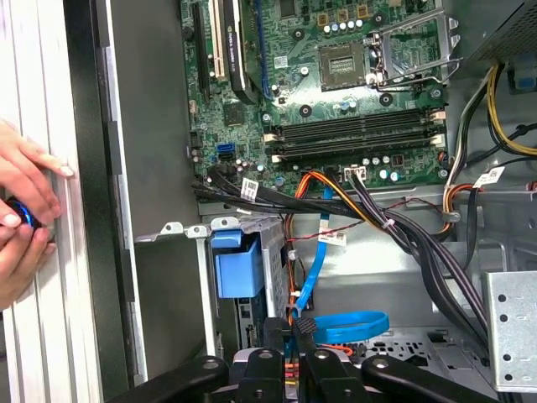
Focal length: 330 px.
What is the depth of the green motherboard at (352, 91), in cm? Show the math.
True span ≈ 24.4 cm
Endpoints: (189, 98), (443, 88)
Apparent span = √((443 - 189)² + (98 - 88)²) = 254 px
Depth = focal length × true span / apparent span = 330 × 24.4 / 254 = 31.7 cm
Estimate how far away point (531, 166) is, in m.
0.284
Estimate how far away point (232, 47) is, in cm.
26.4
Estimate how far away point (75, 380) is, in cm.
40.8
